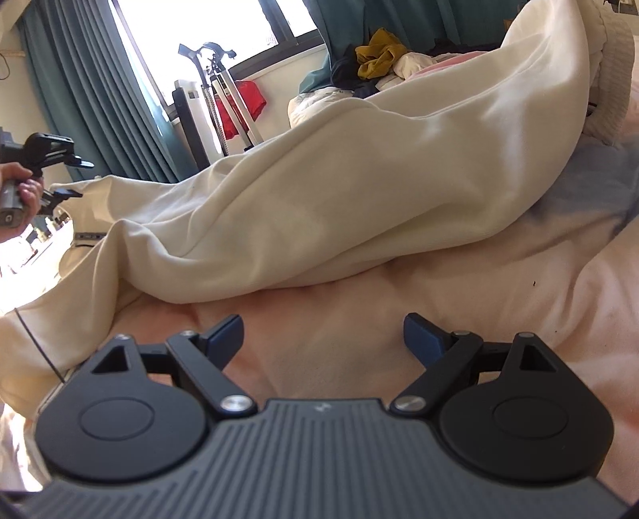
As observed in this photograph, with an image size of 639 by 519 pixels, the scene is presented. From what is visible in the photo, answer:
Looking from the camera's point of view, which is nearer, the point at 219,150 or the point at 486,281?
the point at 486,281

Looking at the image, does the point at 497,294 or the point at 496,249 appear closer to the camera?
the point at 497,294

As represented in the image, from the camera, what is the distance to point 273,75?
53.23 inches

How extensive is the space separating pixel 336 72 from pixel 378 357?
1.197m

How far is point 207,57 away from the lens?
3.235 feet

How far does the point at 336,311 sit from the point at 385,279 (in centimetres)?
3.6

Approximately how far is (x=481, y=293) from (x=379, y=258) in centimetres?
6.7

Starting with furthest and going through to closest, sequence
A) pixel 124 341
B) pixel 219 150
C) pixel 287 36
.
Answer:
1. pixel 287 36
2. pixel 219 150
3. pixel 124 341

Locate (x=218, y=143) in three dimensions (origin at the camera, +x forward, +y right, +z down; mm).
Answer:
(1093, -431, -427)

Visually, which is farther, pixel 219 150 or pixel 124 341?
pixel 219 150

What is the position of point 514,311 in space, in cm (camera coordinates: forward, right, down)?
(12.5, 9.6, 3.2)

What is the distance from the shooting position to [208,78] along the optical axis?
109.2 cm

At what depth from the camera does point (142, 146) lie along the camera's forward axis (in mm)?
1427

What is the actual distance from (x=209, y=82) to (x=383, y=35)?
30.80 inches

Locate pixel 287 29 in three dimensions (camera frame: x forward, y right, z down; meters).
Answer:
(1.307, -0.208, -1.214)

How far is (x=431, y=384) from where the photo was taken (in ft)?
0.213

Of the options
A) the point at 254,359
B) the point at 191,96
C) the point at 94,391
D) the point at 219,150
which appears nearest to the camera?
the point at 94,391

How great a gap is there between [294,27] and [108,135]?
1274 millimetres

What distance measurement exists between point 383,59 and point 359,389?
112.3 centimetres

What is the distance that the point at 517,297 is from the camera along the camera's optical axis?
13.1cm

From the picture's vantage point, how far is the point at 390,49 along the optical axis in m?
0.913

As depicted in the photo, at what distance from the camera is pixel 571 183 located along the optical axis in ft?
0.586

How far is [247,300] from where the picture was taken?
8.08 inches
